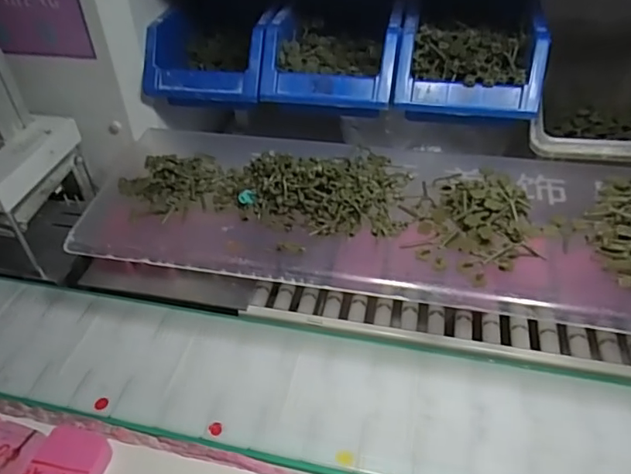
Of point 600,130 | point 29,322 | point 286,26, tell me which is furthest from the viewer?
point 600,130

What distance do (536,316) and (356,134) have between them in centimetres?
30.4

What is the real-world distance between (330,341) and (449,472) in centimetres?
13.6

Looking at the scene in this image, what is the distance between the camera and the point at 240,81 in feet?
1.68

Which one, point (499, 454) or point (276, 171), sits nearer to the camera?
point (499, 454)

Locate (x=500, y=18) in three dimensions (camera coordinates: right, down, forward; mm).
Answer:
(180, -214, 531)

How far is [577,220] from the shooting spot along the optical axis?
0.40m

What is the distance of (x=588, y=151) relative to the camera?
0.44m

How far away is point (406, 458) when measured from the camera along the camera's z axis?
14.38 inches

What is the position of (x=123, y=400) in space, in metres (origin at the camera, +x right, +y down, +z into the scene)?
(-0.153, 0.129, 0.401)

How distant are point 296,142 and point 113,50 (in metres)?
0.20

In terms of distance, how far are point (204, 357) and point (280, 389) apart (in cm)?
7.3

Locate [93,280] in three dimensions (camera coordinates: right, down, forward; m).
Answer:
(-0.227, 0.045, 0.518)

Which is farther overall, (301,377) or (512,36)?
(512,36)

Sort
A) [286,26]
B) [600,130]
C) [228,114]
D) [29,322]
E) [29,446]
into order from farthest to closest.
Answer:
[228,114]
[600,130]
[286,26]
[29,322]
[29,446]

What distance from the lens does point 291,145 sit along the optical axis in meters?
0.50

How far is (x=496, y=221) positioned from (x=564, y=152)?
0.11 meters

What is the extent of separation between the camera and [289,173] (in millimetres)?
418

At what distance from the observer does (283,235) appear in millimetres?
403

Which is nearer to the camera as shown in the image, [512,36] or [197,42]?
[512,36]

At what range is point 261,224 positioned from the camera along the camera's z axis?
0.41 meters

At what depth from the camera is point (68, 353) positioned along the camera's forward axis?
43.8cm

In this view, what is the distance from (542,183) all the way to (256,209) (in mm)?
236
